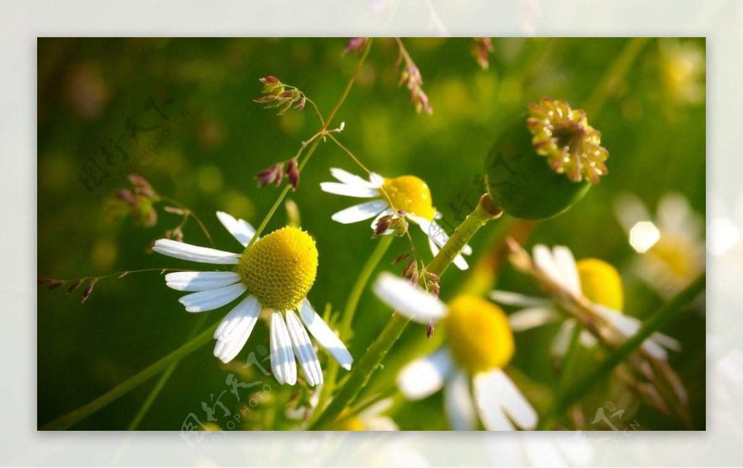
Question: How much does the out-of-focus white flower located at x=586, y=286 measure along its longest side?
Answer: I make the out-of-focus white flower located at x=586, y=286 about 2.2 cm.

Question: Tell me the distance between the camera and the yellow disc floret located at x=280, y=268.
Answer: Approximately 12.0 cm.

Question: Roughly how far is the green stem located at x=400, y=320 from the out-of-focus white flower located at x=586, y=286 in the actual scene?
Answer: I get 2.6 cm.

